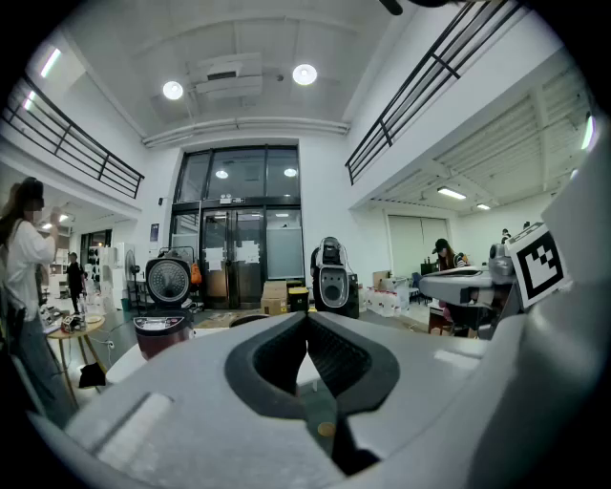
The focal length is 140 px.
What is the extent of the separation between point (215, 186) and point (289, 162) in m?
2.123

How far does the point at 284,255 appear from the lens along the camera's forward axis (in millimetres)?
3418

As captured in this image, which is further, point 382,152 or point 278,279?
point 278,279

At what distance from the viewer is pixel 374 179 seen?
2.335 m

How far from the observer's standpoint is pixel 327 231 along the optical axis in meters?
3.294

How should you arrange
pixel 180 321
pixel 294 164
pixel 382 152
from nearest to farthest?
pixel 180 321 < pixel 382 152 < pixel 294 164

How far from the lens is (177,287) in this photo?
0.624 m

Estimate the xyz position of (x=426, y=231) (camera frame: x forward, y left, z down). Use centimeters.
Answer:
(392.1, -402.7, -36.8)

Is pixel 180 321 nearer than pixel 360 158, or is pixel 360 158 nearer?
pixel 180 321

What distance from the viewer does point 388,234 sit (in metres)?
3.526

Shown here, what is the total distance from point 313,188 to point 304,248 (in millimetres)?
1468

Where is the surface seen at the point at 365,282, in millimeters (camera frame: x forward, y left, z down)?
(3303, -1489, 966)

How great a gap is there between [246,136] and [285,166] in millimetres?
1372

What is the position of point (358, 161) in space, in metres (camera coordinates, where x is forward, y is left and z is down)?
(3.063, -1.297, -1.934)

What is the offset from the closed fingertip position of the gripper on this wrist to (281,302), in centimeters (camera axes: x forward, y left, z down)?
(231.3, 41.3, 100.0)

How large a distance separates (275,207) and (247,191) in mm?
848

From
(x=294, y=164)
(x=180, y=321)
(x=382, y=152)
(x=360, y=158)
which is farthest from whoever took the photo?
(x=294, y=164)

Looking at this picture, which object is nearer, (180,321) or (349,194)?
(180,321)

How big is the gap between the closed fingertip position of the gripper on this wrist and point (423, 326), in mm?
2913

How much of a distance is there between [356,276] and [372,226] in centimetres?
168.4

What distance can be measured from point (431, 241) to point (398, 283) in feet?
8.225

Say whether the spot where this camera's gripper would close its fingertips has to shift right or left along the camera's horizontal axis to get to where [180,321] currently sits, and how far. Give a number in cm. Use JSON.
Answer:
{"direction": "left", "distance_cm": 48.2}

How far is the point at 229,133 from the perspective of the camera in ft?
10.220

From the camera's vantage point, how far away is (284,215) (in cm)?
351.4

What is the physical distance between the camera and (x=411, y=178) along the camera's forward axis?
90.38 inches

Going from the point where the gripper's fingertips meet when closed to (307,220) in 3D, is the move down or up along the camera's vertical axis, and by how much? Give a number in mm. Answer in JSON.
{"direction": "up", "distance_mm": 570}

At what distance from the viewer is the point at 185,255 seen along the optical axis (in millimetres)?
2763
